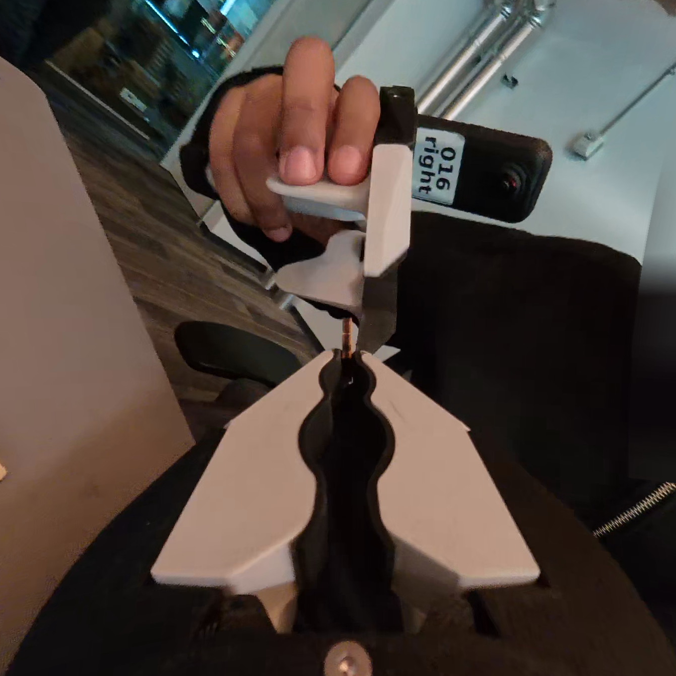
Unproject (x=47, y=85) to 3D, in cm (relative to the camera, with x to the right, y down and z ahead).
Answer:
(-195.5, -166.4, 311.6)

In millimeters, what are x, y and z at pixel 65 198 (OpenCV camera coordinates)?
(-211, -103, 345)

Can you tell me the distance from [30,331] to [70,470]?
8.3cm

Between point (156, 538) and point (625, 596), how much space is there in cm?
7.6

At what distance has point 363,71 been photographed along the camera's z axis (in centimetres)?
294.7

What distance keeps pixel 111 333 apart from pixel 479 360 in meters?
0.26

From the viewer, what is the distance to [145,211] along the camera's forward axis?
266.7 cm

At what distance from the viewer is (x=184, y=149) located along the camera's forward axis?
0.26m

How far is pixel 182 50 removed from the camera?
465.7 cm

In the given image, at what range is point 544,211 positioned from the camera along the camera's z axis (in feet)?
8.44

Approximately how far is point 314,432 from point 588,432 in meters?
0.26

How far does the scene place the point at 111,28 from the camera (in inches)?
168.31

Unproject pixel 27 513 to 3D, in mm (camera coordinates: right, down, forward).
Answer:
(-107, 62, 138)

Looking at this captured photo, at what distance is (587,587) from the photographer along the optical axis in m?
0.06

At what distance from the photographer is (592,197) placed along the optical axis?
7.922 ft

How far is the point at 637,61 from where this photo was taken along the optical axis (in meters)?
2.50

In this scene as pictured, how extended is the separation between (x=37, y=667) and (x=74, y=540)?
11.1 centimetres
